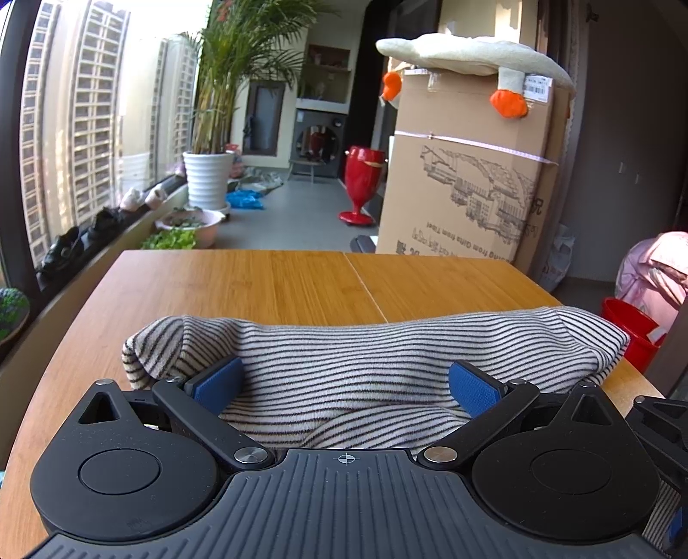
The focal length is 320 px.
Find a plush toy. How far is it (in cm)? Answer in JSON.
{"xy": [464, 55], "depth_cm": 56.0}
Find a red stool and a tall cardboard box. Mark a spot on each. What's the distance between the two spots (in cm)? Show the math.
Red stool: pixel (364, 161), depth ≈ 193.3 cm
Tall cardboard box: pixel (459, 193), depth ≈ 78.0 cm
Offset in the image plane ≈ 56.2 cm
Depth offset = 193.3 − 78.0 = 115.3 cm
Distance = √(offset in the image plane² + depth offset²) = √(56.2² + 115.3²) = 128.3 cm
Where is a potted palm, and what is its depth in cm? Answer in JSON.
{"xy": [244, 41], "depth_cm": 141.6}
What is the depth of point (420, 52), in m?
0.67
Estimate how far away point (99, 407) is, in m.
0.07
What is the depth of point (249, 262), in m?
0.33
